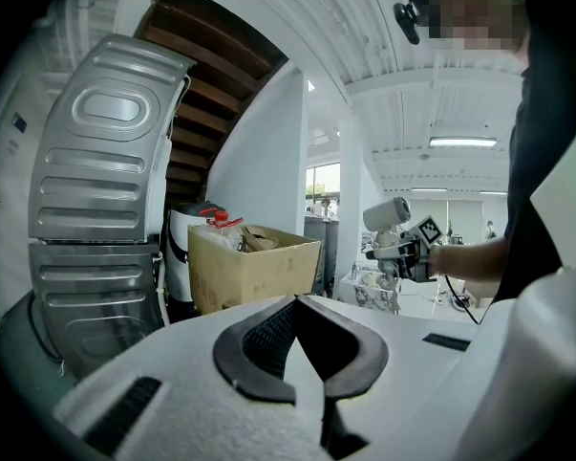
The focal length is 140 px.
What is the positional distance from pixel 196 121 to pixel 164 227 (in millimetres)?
1074

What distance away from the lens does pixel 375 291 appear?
925mm

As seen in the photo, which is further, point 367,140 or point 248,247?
point 367,140

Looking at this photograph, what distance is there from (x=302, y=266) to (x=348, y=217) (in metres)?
1.118

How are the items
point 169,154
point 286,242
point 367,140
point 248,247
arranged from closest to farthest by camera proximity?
1. point 169,154
2. point 248,247
3. point 286,242
4. point 367,140

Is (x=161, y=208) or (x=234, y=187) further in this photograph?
(x=234, y=187)

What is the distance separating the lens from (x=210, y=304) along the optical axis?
552mm

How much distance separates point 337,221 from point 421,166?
3216mm

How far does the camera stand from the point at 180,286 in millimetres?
996

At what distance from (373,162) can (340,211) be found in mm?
2303

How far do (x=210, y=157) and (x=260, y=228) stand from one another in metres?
1.318

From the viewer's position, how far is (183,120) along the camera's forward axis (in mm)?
1024

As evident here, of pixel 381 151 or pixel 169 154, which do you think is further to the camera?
pixel 381 151

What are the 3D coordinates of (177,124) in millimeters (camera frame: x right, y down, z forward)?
(-1175, -1087, 1076)

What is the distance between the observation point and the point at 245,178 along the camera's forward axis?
1.376 meters

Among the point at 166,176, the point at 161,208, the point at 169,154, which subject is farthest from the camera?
the point at 166,176

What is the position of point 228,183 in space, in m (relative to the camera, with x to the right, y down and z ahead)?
(-0.708, -0.558, 1.600)

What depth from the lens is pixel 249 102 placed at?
1.134 meters

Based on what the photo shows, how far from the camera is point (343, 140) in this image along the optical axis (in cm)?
154.5

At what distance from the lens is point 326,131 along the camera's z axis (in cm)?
205.4

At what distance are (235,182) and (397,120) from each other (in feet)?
8.384

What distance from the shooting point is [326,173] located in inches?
143.20

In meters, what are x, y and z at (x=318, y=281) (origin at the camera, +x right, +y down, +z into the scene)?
(0.321, 0.546, 1.467)
